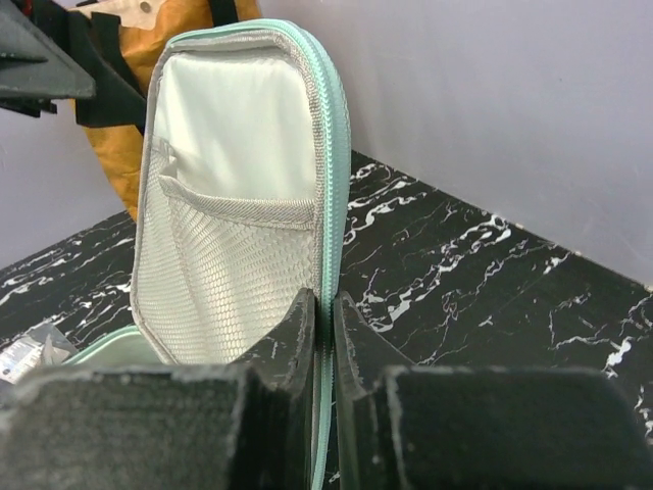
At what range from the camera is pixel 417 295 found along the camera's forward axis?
1.366 feet

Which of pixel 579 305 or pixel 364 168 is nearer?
pixel 579 305

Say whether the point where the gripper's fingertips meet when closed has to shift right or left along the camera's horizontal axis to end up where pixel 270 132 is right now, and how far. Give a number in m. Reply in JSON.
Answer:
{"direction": "left", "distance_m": 0.022}

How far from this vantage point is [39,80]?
26.5 cm

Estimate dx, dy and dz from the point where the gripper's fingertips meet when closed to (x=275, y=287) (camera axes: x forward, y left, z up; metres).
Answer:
(0.015, 0.021, 0.004)

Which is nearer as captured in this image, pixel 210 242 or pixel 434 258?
pixel 210 242

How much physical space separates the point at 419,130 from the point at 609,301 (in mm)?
295

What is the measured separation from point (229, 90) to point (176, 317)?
14.0 cm

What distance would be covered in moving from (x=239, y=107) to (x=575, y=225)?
1.185 feet

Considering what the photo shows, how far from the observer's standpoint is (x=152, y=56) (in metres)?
0.48

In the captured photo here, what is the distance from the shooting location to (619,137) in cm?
31.8

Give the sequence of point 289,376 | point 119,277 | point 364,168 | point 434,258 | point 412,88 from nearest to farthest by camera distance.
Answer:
1. point 289,376
2. point 434,258
3. point 412,88
4. point 119,277
5. point 364,168

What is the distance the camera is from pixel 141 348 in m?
0.35

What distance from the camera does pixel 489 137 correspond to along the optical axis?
0.43m

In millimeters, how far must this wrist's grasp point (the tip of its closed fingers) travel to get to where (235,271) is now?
57

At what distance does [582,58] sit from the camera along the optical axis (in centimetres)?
31.2

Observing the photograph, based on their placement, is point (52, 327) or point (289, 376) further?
point (52, 327)

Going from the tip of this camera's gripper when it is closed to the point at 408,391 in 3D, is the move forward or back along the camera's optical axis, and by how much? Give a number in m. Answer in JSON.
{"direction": "back", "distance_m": 0.111}

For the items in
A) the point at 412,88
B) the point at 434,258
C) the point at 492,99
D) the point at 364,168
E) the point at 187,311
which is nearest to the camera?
the point at 187,311

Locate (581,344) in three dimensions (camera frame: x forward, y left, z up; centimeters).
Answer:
(33.4, -21.2, -8.0)

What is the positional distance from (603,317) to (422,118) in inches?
11.89

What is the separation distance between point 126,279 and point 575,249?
0.56m

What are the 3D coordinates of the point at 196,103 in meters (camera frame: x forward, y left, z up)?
(0.200, 0.068, 0.073)

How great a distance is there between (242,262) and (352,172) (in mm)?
485

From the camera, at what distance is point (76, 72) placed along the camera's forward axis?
0.27 m

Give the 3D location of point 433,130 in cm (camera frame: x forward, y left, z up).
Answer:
(50.0, -12.8, 14.9)

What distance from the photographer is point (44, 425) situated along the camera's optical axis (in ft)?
0.10
